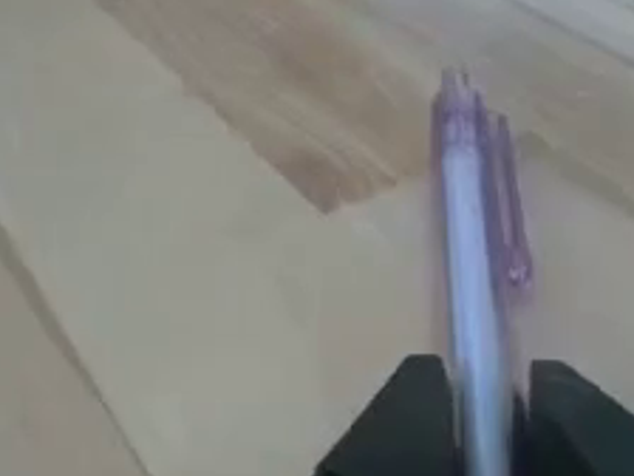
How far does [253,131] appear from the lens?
5.73 inches

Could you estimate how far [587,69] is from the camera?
156 mm

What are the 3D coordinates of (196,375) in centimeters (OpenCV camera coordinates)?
(-1.4, 1.6, 10.8)

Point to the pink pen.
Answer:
[471, 247]

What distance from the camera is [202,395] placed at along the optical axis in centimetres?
10.6

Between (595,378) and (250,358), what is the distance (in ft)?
0.133

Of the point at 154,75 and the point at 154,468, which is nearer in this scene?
the point at 154,468

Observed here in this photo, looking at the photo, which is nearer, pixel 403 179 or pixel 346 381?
pixel 346 381

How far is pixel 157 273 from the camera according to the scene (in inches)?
4.80

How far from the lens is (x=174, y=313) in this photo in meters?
0.116

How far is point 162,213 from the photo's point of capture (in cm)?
13.1

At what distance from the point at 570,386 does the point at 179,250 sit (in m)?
0.056

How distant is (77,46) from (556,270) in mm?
97

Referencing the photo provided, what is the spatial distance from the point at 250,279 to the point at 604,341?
45 mm

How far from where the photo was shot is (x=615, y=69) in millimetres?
155

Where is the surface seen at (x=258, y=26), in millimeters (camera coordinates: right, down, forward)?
(-10, -39, 172)

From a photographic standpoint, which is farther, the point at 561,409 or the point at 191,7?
the point at 191,7

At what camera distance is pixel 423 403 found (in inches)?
3.52
